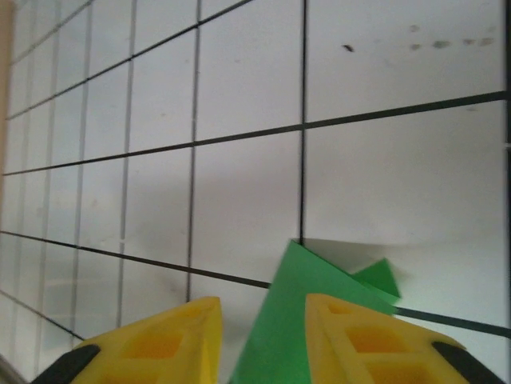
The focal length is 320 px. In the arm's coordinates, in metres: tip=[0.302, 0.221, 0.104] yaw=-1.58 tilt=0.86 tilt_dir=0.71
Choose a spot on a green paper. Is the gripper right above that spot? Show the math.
Green paper: pixel (377, 276)
Spot straight below the gripper: (363, 280)
Offset right in the picture ≈ 0.005 m
Offset up in the picture ≈ 0.002 m
Picture right, in the arm's axes = (cos(yaw), sin(yaw)) = (cos(-1.58), sin(-1.58)) = (-0.009, -1.000)
Picture up, in the arm's axes = (-sin(yaw), cos(yaw)) = (1.000, -0.009)
Move = offset right · picture right + offset up · picture up = 0.005 · (-0.009, -1.000) + 0.002 · (1.000, -0.009) = (0.002, -0.005) m
Target = tip + move = (0.302, 0.221) + (0.002, -0.005) = (0.304, 0.216) m
Distance to move = √(0.002² + (-0.005)²) = 0.005 m
Lined up (within 0.02 m)? 0.005 < 0.02, so yes
